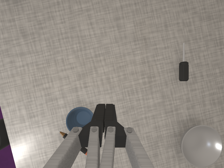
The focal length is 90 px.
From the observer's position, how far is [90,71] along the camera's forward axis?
0.938 feet

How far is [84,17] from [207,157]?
1.828ft

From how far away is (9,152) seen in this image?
877mm

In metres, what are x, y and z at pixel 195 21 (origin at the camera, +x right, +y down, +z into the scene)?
(0.261, -0.195, 0.294)

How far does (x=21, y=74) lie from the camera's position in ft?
0.920

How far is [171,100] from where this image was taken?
11.53 inches

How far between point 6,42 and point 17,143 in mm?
305

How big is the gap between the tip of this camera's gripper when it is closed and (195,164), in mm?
350

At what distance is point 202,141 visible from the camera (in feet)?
0.957

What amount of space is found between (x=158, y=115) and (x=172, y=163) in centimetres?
15.7

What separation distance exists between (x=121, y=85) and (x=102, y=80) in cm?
6.2

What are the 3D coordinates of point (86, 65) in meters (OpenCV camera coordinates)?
(-0.076, -0.056, 0.285)

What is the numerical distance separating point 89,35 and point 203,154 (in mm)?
500

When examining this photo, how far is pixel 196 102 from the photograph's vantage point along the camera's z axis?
0.295m

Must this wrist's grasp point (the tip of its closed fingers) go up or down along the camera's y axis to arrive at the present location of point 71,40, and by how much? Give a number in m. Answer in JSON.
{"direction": "up", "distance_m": 0.162}

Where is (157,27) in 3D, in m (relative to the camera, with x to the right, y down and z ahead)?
(0.141, -0.176, 0.291)

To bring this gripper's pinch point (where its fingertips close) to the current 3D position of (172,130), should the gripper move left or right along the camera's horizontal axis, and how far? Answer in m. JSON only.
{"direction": "right", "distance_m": 0.198}

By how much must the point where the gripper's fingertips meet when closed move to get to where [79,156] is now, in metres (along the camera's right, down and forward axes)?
(-0.093, 0.189, 0.175)

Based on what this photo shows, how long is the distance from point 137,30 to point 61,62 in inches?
9.94

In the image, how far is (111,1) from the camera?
0.941ft

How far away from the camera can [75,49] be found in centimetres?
28.4

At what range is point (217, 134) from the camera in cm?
26.8
